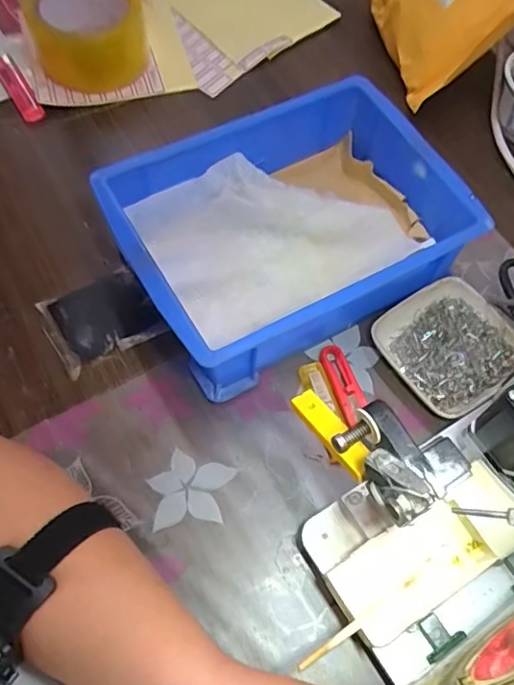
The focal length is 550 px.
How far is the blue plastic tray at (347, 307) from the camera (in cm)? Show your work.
Edges: (148, 295), (421, 136)
Physical size ~ 24.6 cm
Apparent size = sqrt((421 - 148)**2 + (295 - 136)**2) = 316 px
Distance = focal length * physical size / apparent size = 550 * 24.6 / 316 = 42.8 cm
